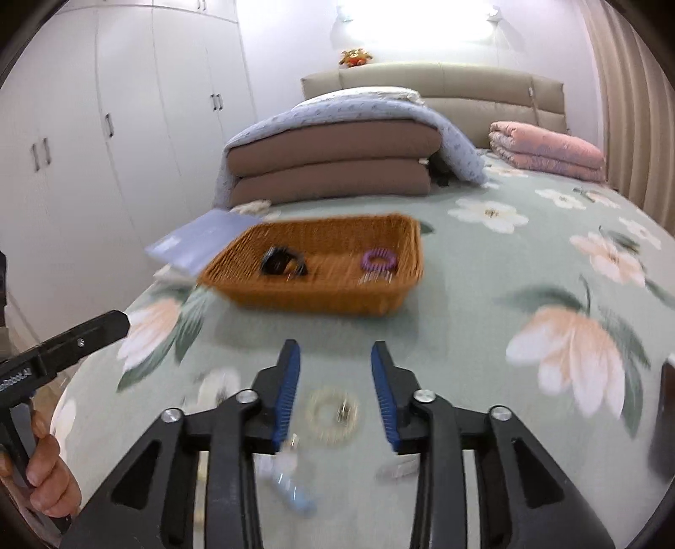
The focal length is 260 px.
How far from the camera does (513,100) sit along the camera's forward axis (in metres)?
1.06

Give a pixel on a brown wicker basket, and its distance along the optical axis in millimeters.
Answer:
[295,296], 282 millimeters

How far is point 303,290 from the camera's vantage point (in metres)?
0.26

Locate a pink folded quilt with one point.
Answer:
[549,150]

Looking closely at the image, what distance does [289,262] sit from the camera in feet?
1.16

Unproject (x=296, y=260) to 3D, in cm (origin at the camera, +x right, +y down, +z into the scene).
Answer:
(-5.3, -2.7, 34.4)

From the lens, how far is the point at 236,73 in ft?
4.59

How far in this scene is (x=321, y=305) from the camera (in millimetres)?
288

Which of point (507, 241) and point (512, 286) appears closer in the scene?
point (512, 286)

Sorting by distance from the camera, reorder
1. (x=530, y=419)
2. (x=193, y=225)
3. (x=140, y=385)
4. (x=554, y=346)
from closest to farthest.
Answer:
1. (x=530, y=419)
2. (x=554, y=346)
3. (x=140, y=385)
4. (x=193, y=225)

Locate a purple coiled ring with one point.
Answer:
[380,260]

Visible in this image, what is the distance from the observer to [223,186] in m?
0.75

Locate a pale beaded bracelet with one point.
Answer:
[332,416]

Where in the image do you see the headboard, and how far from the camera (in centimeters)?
(443, 85), 115.9 centimeters

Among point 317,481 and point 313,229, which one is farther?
point 313,229

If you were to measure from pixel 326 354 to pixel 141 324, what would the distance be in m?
0.34

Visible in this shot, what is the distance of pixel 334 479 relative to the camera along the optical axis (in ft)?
0.51

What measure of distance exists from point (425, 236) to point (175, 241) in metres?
0.51

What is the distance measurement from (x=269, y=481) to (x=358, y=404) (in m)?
0.10

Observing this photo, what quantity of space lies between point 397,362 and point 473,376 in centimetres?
7.6

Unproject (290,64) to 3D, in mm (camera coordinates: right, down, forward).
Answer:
(-352, -1640, 1434)

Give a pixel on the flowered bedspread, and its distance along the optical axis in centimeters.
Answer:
(464, 296), 29.7 centimeters

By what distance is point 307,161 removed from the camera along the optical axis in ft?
2.16
